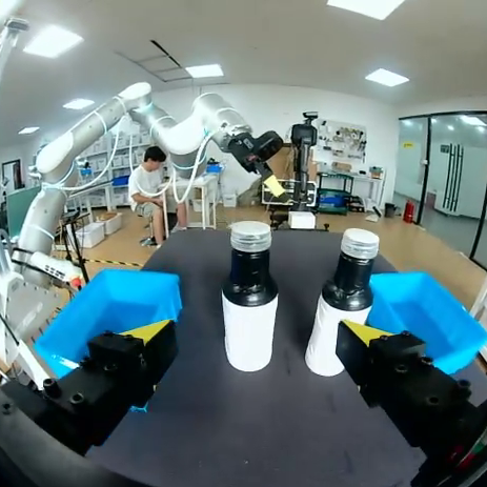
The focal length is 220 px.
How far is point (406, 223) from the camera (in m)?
3.74
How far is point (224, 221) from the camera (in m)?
3.33
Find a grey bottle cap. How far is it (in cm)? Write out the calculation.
Pixel: (251, 236)
Edge pixels: (231, 236), (270, 236)
Span in the image = 270 - 231 = 39 px
Physical span ≈ 3.7 cm
Distance = focal length · physical span / span in the image = 220 · 3.7 / 39 = 20.9 cm
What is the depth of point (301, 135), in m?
2.35
